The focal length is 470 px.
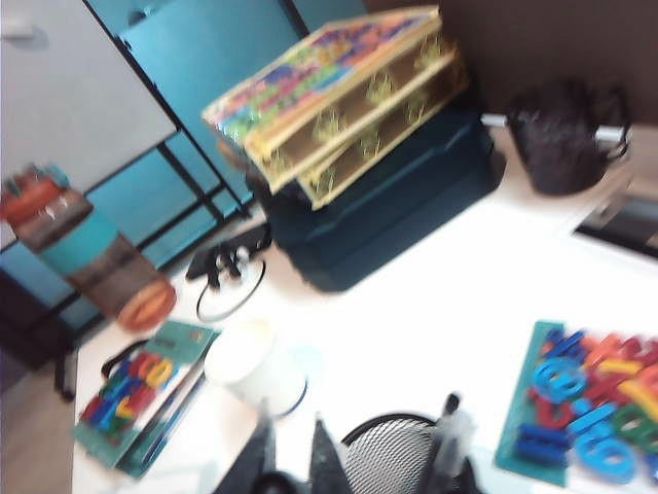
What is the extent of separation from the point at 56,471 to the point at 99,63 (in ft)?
5.78

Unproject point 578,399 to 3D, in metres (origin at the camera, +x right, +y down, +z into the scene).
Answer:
(0.163, 0.103, 0.316)

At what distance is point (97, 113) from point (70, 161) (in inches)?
9.92

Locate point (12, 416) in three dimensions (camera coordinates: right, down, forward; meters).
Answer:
(-1.679, 0.889, 2.434)

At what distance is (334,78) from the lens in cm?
51.5

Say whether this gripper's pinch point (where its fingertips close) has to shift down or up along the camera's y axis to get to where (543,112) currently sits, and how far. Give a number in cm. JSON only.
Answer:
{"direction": "up", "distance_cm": 16.4}

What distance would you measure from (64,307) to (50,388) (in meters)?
0.44

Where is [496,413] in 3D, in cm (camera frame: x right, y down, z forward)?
(11.9, 12.4, 34.8)

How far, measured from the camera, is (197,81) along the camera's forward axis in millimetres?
2717

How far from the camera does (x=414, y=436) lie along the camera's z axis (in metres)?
0.27

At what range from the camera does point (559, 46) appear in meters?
0.47

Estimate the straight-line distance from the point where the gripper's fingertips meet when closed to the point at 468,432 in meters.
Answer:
0.15

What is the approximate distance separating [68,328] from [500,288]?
2813 mm

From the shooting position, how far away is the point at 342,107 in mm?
513

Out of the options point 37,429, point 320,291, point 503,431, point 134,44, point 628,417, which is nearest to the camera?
point 628,417

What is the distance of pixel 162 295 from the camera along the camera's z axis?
0.73 meters

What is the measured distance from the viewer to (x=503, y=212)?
1.698 feet

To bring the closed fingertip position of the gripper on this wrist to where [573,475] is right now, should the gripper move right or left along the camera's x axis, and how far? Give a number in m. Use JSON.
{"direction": "right", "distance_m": 0.157}

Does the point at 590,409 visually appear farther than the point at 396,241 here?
No

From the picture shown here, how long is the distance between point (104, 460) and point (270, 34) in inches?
111.71

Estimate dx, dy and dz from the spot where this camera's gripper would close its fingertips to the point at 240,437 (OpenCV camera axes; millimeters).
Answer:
(-84, 150, 362)

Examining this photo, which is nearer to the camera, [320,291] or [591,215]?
[591,215]

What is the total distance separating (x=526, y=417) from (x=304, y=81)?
441 millimetres

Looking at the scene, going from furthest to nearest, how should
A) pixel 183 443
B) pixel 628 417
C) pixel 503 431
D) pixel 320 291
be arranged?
pixel 320 291 > pixel 183 443 > pixel 503 431 > pixel 628 417

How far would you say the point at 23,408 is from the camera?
2.45 metres

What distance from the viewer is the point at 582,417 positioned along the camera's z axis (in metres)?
0.30

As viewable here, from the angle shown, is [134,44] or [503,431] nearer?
[503,431]
